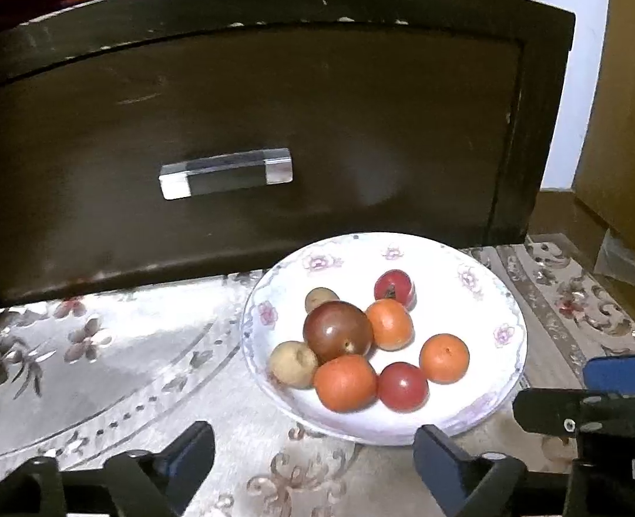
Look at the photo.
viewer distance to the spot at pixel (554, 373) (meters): 0.260
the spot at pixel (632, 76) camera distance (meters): 0.618
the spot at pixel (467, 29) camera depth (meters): 0.266
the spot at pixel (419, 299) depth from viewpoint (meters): 0.311
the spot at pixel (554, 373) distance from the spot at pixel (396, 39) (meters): 0.249
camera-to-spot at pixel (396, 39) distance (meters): 0.266
